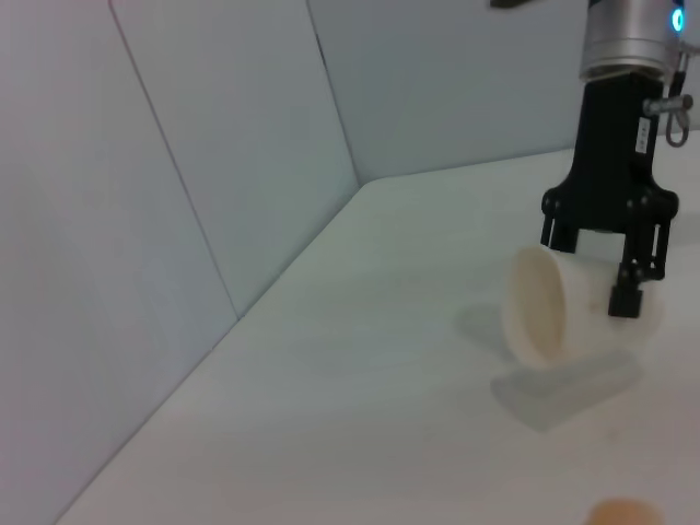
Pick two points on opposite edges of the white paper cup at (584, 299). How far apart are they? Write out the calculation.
True size ≈ 6.2 cm
Edges: (570, 361), (594, 261)
Size in the image = √((594 − 570)² + (361 − 261)²) = 103 px
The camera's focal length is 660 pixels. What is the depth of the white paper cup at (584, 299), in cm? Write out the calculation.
Distance from the camera = focal length × true size ÷ size in the image = 660 × 6.2 ÷ 103 = 39.7 cm
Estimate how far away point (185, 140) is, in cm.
63.9
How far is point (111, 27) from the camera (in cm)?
56.6
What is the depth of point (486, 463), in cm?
41.4
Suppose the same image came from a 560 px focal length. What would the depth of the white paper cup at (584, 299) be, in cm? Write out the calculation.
Distance from the camera = focal length × true size ÷ size in the image = 560 × 6.2 ÷ 103 = 33.7 cm
